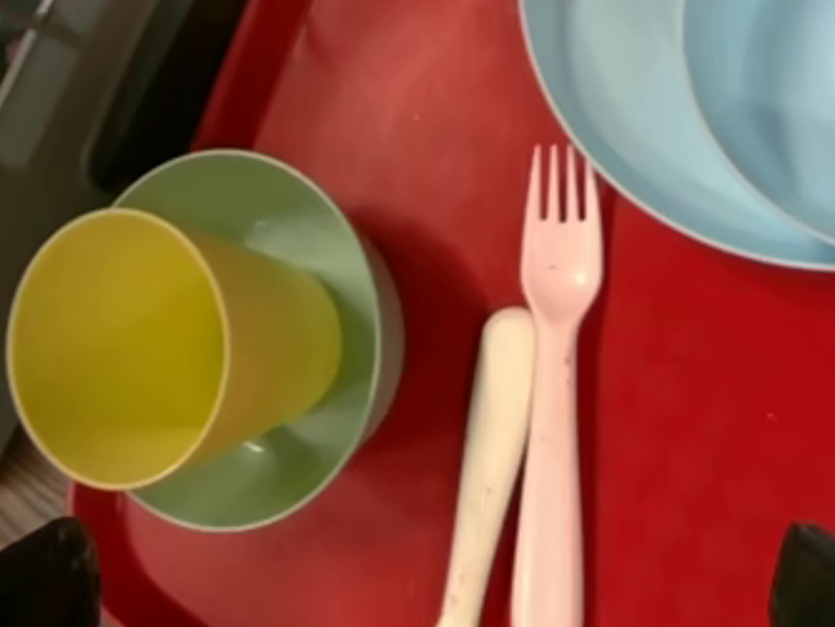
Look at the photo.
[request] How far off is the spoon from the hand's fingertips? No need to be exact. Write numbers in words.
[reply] one hundred sixty-four millimetres
